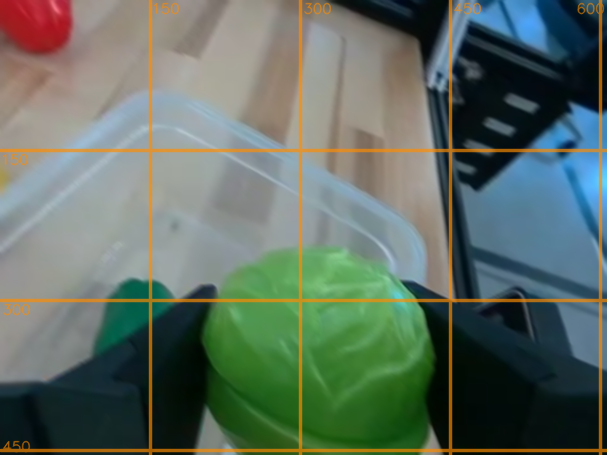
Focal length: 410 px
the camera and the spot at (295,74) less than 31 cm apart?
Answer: no
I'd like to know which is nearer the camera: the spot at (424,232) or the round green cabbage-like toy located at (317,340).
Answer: the round green cabbage-like toy located at (317,340)
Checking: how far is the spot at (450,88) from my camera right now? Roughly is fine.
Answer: about 59 cm
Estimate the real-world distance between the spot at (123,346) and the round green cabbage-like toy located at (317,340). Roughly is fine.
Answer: about 3 cm
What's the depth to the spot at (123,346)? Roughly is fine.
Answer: about 7 cm
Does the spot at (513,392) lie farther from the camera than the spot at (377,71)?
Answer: no
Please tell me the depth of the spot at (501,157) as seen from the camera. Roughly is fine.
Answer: about 65 cm
